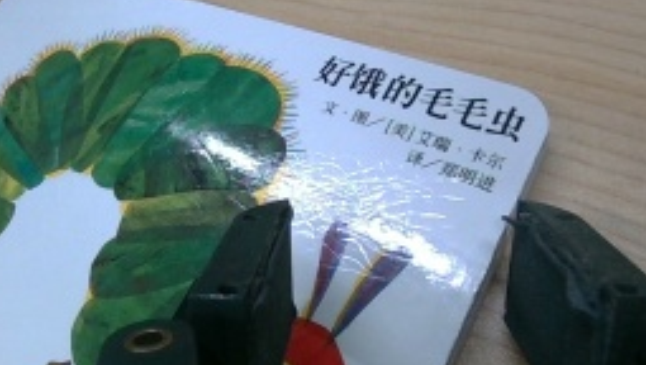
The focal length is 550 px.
Can you tell how far the surface at [234, 95] is from the camera? Answer: 0.15 meters
Which sits closer to the camera, the surface at [621, 178] or the book @ [74, 234], in this frame? Answer: the surface at [621, 178]
The surface at [8, 313] — depth? Answer: 0.14 meters
Does the surface at [300, 186] sit beyond the 0.3 meters mark from the camera? (Y/N) Answer: N
is the surface at [348, 92] further away than 0.061 meters from cam
(Y/N) Answer: Y
Tell me how far into the scene the surface at [158, 150] sits, measured from the camera. Answer: 0.15 meters
Along the viewing direction, how far away is the surface at [1, 74]? Answer: 0.18 meters
